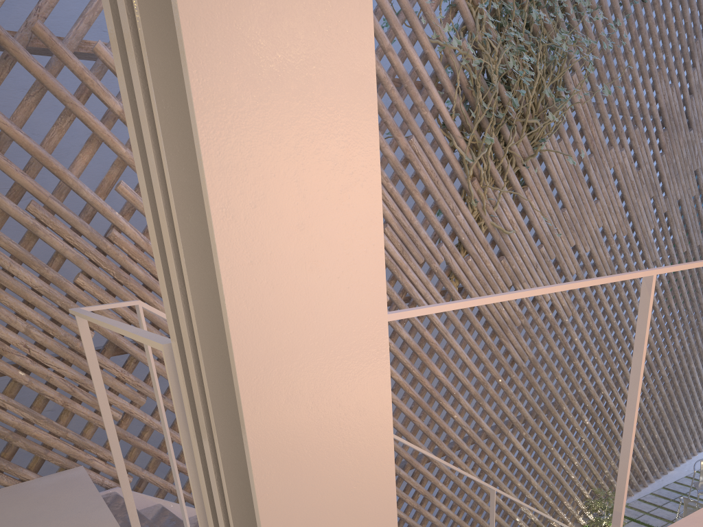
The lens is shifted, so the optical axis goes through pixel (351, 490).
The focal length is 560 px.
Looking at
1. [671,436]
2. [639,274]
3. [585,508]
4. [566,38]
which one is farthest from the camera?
[671,436]

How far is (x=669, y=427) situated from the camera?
4386 millimetres

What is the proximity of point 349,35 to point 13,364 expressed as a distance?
1.54 meters

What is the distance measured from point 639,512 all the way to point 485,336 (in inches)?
84.3

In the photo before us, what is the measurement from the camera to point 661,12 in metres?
2.87

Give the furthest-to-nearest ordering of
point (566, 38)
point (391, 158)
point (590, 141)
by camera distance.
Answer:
point (590, 141)
point (566, 38)
point (391, 158)

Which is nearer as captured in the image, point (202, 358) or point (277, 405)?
point (277, 405)

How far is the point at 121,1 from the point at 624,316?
365 centimetres

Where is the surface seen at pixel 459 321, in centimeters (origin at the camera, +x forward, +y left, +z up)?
(257, -49, 77)

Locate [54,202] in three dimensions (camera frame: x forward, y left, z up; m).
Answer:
(1.47, 0.77, 0.75)

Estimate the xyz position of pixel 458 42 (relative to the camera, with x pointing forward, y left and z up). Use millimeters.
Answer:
(2056, -389, 1630)

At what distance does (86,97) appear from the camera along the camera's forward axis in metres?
1.51

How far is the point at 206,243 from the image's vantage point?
477 millimetres

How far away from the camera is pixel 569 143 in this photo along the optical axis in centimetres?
270

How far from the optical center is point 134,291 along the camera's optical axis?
5.46 feet

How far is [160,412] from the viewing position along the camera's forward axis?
1.22 metres

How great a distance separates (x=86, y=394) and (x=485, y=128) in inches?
76.5

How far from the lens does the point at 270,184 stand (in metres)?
0.41

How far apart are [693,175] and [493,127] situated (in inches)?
80.6

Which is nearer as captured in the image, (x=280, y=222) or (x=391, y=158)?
(x=280, y=222)

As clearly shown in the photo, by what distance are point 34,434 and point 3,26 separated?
220cm

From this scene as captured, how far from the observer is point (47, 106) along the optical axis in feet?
8.74

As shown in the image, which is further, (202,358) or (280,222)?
(202,358)
